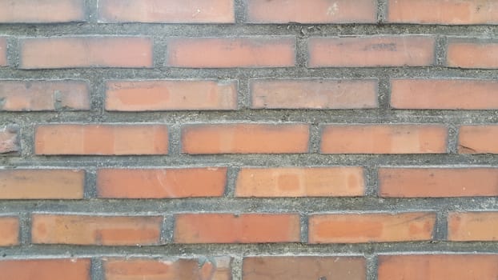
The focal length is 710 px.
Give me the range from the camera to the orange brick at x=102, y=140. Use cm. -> Around 118.5 cm
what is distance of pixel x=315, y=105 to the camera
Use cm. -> Around 119.4 cm
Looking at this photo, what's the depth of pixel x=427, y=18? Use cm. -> Around 119.7 cm
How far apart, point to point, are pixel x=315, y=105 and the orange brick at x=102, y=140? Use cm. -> Around 36.4 cm
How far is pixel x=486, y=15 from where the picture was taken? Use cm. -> Around 120.2 cm
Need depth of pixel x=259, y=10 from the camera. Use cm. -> Around 118.7 cm
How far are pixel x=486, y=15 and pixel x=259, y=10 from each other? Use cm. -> Around 38.6 cm
